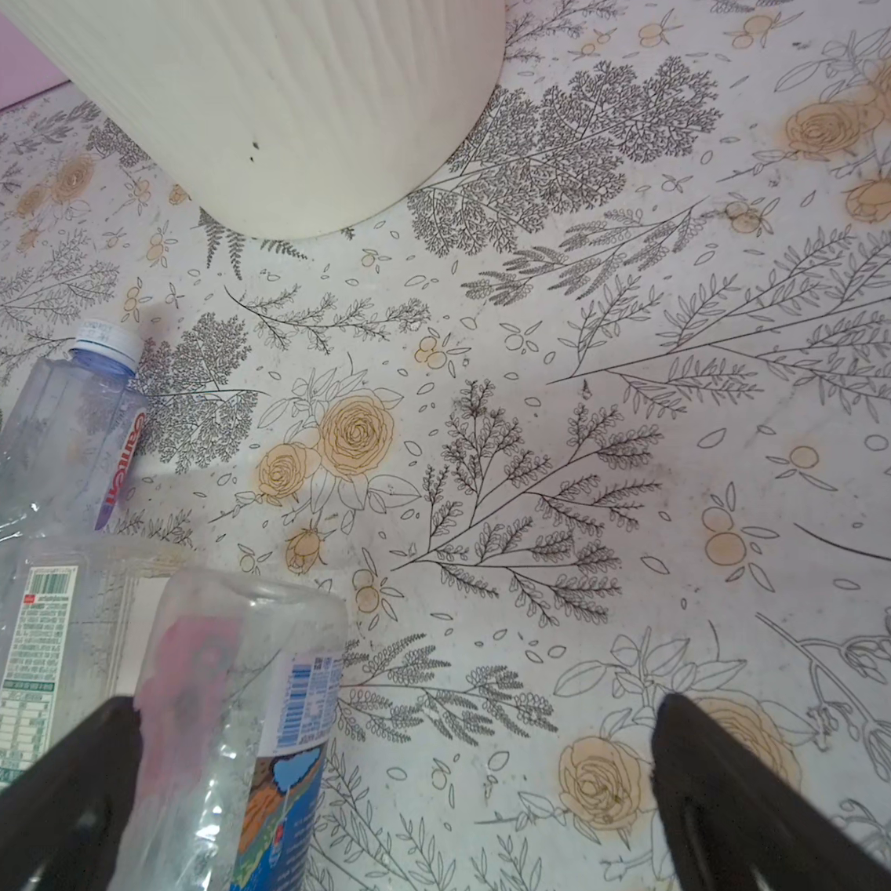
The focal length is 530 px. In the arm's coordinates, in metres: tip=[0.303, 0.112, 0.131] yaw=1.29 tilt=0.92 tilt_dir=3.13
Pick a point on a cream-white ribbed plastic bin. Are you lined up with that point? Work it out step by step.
Cream-white ribbed plastic bin: pixel (298, 89)
Where the gripper would land if lowered vertically: (495, 697)
Gap right in the image ≈ -0.049 m
Gap up in the image ≈ 0.216 m
Image right, in the arm's axes = (cos(yaw), sin(yaw)) = (cos(1.29), sin(1.29)) = (0.277, 0.961)
Image up, in the arm's axes = (-sin(yaw), cos(yaw)) = (-0.961, 0.277)
Move = gap right * image right + gap up * image up = -0.049 * (0.277, 0.961) + 0.216 * (-0.961, 0.277) = (-0.221, 0.013) m
Target = tip + move = (0.303, 0.112) + (-0.221, 0.013) = (0.082, 0.125) m
Distance to move = sqrt((-0.221)^2 + 0.013^2) = 0.221 m
Lined up (within 0.02 m)? 0.221 >= 0.02, so no
